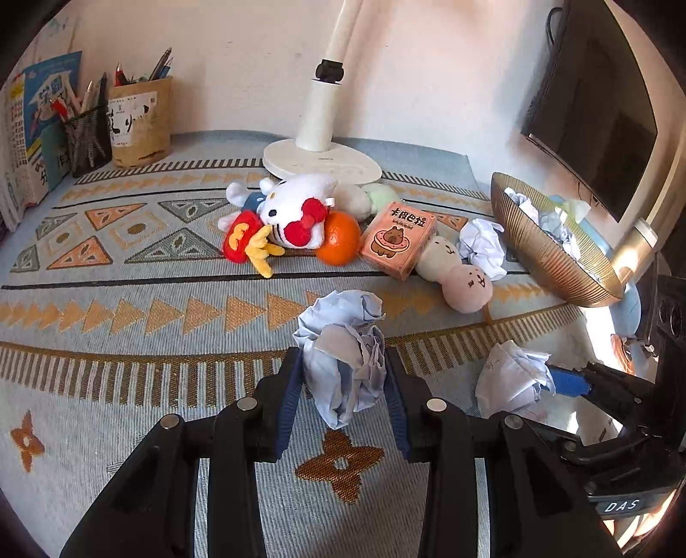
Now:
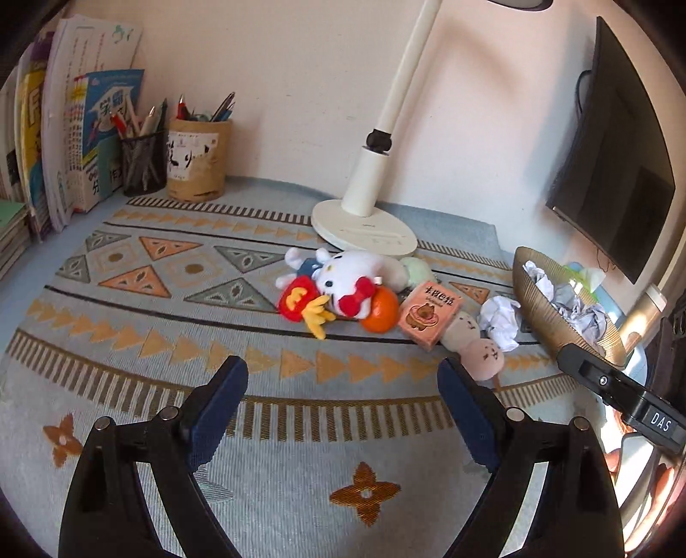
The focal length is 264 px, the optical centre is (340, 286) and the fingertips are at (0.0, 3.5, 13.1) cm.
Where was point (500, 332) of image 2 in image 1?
[484, 258]
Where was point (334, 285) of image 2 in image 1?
[278, 213]
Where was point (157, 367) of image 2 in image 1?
[98, 340]
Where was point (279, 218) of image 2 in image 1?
[229, 165]
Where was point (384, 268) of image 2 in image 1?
[341, 194]
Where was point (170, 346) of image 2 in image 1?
[111, 314]
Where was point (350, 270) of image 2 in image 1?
[296, 193]
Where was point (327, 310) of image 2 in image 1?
[273, 244]
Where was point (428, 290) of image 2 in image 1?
[395, 212]
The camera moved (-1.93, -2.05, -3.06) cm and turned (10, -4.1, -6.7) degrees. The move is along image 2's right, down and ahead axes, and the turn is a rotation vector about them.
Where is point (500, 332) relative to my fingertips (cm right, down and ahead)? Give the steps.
Match in image 1: (484, 258)
Lens distortion: too large to triangulate
Depth ~ 24.4 cm
Right of the camera ~ 17.3 cm
Down from the camera ~ 5.0 cm
Offset = (right, down, depth) - fingertips = (17.3, 5.0, 24.4) - (0.0, 3.5, 13.1) = (17.3, 1.5, 11.3) cm
If I closed now, would that point be between the fingertips? no
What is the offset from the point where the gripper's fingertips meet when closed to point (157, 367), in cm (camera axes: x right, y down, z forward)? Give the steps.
Match in image 1: (98, 340)
Lens distortion: too large to triangulate
Depth ~ 14.5 cm
Right of the camera ~ -12.7 cm
Down from the camera ~ 5.6 cm
Offset = (right, down, depth) - fingertips = (-12.7, 5.6, 14.5) - (0.0, 3.5, 13.1) = (-12.7, 2.1, 1.4) cm
If I closed now, would that point be between the fingertips? no
